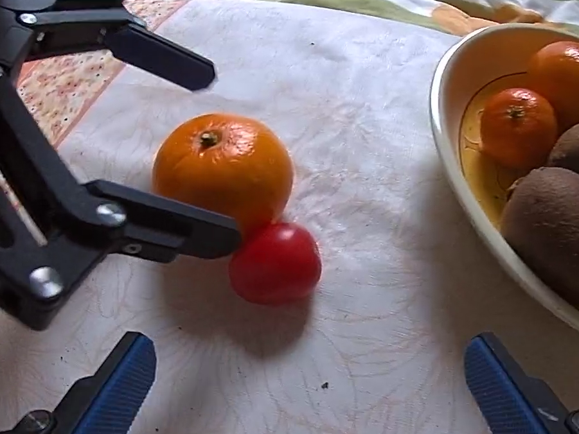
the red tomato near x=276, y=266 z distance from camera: 5 inches
